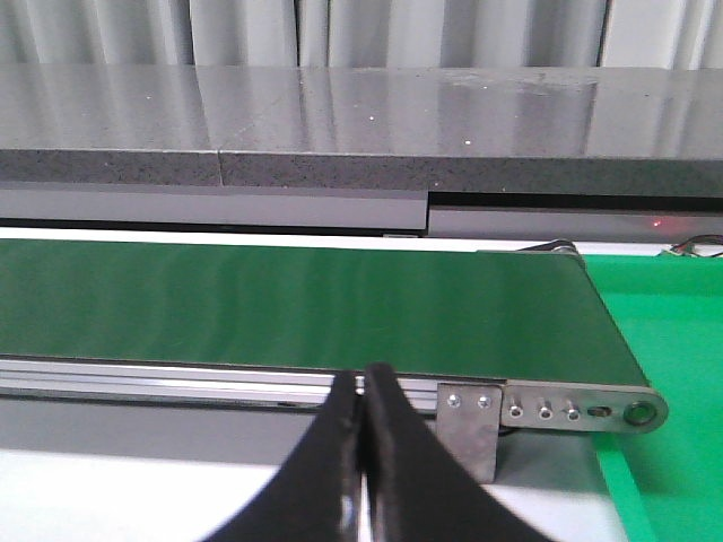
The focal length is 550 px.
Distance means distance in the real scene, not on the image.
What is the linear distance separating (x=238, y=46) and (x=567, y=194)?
844 millimetres

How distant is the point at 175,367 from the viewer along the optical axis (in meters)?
0.30

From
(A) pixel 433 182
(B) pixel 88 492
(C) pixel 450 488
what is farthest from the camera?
(A) pixel 433 182

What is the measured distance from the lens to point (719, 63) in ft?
3.44

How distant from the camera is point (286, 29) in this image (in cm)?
111.6

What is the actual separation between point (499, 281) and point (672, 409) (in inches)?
5.33

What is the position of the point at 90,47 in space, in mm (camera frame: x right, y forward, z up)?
(-578, 1215, 454)

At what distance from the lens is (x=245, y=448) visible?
0.34 metres

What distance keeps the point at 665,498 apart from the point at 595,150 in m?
0.36

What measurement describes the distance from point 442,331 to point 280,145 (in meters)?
0.35

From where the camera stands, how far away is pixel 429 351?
0.31 meters

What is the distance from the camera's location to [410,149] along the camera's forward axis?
1.909 feet

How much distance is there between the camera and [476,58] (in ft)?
3.79

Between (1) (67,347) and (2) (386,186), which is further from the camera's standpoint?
(2) (386,186)

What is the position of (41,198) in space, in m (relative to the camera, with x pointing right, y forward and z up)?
(-0.361, 0.639, 0.068)

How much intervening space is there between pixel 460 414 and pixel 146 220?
0.47 m

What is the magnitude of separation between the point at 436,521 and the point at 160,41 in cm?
126.9

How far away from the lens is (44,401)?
0.38 metres

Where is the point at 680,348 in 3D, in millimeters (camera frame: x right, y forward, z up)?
(243, 422, -68)

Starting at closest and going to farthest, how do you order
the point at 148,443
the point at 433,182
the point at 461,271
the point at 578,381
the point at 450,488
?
the point at 450,488, the point at 578,381, the point at 148,443, the point at 461,271, the point at 433,182

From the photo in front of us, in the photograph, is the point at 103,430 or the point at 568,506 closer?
the point at 568,506

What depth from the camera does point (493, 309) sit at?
0.35m

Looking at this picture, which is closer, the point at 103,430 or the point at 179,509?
the point at 179,509
